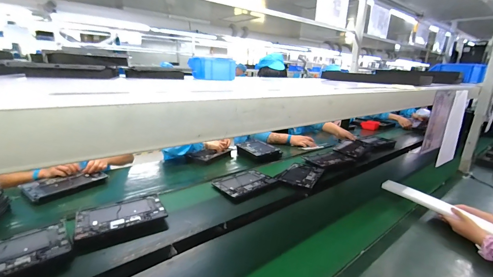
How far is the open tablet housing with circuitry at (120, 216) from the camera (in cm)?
82.1
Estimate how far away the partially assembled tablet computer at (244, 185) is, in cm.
110.7
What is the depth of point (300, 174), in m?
1.207
